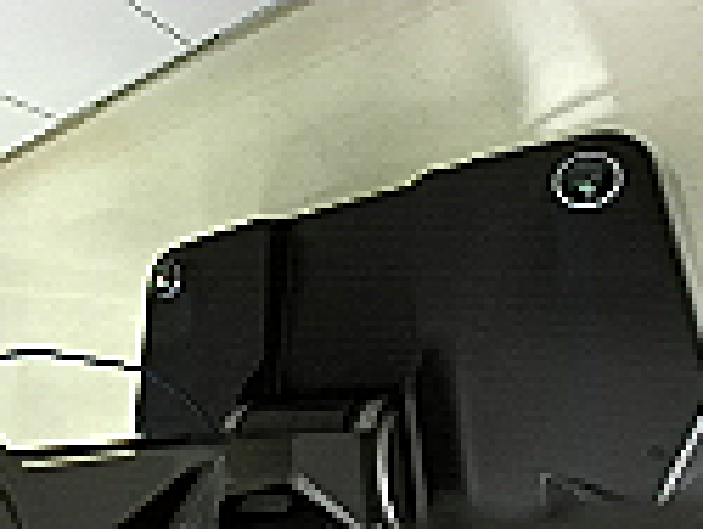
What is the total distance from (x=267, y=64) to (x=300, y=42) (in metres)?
0.089

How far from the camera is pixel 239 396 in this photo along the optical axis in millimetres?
605

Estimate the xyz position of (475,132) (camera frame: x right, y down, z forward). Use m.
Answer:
(0.201, -0.217, 0.852)

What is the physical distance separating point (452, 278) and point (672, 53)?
0.524 meters

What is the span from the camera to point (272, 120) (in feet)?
3.412

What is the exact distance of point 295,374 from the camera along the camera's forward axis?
2.006 feet

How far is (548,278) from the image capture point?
1.566ft

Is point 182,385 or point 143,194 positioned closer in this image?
point 182,385

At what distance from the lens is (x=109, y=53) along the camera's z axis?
3.447 ft

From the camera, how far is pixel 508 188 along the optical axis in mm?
508

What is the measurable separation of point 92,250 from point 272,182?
1.926 ft

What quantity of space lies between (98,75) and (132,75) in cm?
7.7

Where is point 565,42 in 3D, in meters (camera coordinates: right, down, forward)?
(0.328, -0.345, 0.814)

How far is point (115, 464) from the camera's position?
271 millimetres

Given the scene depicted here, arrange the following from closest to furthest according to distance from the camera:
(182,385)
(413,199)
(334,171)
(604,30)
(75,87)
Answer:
(413,199), (182,385), (604,30), (334,171), (75,87)

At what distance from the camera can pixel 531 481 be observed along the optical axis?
440 millimetres

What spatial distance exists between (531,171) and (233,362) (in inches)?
15.88

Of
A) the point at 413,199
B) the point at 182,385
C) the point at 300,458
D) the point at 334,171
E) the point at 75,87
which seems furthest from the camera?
the point at 75,87

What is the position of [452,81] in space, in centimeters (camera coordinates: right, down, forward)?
(17.0, -31.2, 88.1)

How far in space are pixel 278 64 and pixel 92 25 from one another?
37.3 cm

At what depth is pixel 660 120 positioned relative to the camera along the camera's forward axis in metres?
0.738

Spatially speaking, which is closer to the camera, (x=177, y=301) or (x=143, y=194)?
(x=177, y=301)

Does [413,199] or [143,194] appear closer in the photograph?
[413,199]
